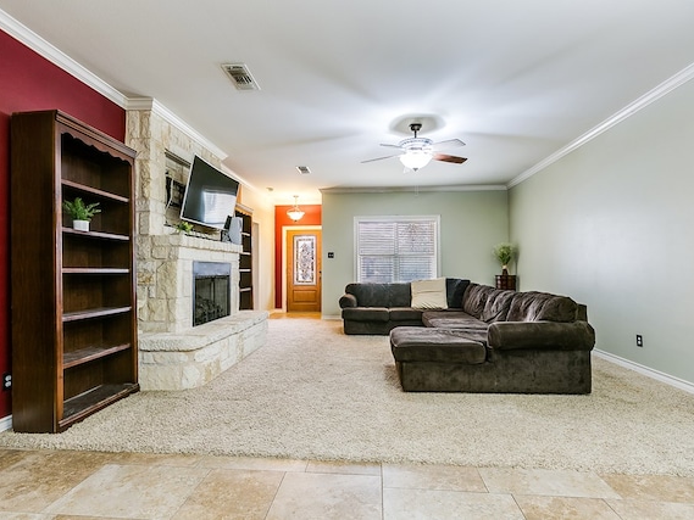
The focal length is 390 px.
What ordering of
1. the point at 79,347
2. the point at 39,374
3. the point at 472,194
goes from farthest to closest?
the point at 472,194
the point at 79,347
the point at 39,374

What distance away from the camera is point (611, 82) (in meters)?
3.36

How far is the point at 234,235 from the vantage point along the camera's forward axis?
616cm

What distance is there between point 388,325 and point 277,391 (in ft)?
10.0

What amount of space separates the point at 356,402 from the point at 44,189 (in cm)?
258

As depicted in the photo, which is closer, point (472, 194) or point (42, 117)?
point (42, 117)

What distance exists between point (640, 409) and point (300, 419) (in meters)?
2.41

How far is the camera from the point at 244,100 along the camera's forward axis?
368 cm

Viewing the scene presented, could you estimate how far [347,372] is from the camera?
12.8 feet

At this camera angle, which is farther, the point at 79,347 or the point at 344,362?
the point at 344,362

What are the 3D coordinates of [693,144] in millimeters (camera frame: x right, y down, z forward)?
(2786, -932, 3189)

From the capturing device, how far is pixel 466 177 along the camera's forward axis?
22.6 ft

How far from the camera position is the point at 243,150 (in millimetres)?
5270

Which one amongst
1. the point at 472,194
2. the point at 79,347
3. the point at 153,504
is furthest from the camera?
the point at 472,194

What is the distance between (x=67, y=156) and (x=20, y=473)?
2.19 m

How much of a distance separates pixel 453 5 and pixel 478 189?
5.61 metres

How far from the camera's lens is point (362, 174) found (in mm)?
6651

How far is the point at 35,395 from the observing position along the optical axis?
96.9 inches

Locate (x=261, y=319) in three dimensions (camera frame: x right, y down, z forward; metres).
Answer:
(-1.14, 0.79, 5.22)

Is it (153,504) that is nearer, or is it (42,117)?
(153,504)

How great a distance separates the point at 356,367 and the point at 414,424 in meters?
1.56

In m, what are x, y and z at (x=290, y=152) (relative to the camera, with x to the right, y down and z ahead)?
(-0.77, -1.46, 5.36)

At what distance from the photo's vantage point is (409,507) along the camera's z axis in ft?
5.50
